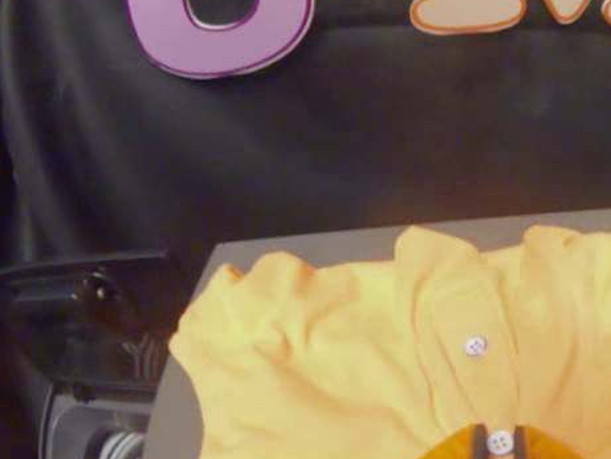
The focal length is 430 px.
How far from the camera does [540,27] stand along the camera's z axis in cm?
36.3

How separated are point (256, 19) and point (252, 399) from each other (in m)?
0.439

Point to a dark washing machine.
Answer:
(94, 407)

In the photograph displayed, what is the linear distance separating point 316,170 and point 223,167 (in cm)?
13.6

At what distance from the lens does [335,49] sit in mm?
450

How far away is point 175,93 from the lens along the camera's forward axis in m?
0.544

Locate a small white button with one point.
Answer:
(500,442)

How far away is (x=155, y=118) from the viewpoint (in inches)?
22.68

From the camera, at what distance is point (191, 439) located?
195 millimetres

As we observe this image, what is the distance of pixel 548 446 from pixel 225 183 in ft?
1.865

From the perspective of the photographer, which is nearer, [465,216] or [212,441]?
[212,441]

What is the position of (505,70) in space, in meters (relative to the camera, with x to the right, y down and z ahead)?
(0.198, -0.204, 0.410)

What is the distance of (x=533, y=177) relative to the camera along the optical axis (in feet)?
1.604

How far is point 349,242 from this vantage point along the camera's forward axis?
0.990 ft

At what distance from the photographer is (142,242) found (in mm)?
724

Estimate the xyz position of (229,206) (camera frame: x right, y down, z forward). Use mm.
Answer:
(-114, -39, 639)

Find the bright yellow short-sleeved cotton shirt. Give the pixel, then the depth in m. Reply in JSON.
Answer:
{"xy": [313, 381], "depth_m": 0.183}

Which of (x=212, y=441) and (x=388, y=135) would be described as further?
(x=388, y=135)

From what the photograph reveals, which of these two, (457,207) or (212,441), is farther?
(457,207)

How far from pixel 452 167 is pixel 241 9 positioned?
34.7 cm
